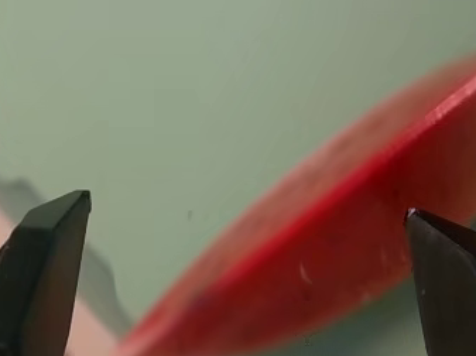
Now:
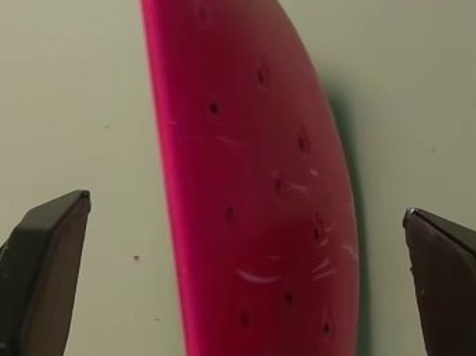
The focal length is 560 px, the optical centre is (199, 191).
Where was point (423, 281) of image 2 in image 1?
on the gripper
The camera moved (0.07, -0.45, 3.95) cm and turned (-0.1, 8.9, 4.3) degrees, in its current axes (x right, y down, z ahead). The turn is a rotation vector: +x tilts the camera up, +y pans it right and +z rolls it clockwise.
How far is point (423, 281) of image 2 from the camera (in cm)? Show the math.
Same point in image 1: it moves with the camera, so can't triangulate
Depth ≈ 11.4 cm
